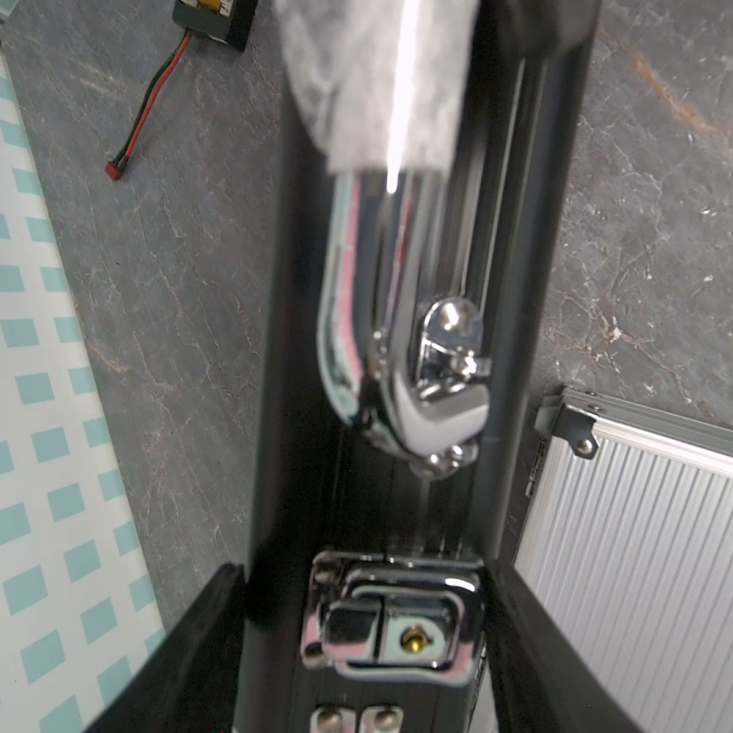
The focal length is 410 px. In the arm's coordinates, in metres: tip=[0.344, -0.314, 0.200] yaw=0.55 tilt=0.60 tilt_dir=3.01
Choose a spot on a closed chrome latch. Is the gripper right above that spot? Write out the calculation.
Closed chrome latch: pixel (391, 626)
Going straight down, the gripper lands at: (367, 587)
Offset right in the image ≈ 0.013 m
Offset up in the image ≈ 0.005 m, ignoring height (the point only appears below the landing spot because of the viewpoint)
Image right, in the arm's axes = (cos(yaw), sin(yaw)) = (cos(0.55), sin(0.55)) = (0.853, 0.523)
Image up, in the arm's axes = (-sin(yaw), cos(yaw)) = (-0.523, 0.853)
Move = offset right × image right + offset up × image up = 0.013 × (0.853, 0.523) + 0.005 × (-0.523, 0.853) = (0.008, 0.011) m
New position = tip + move = (0.344, -0.314) + (0.008, 0.011) = (0.352, -0.303) m
Distance to move = √(0.008² + 0.011²) = 0.014 m
Lined up (within 0.02 m)? 0.014 < 0.02, so yes
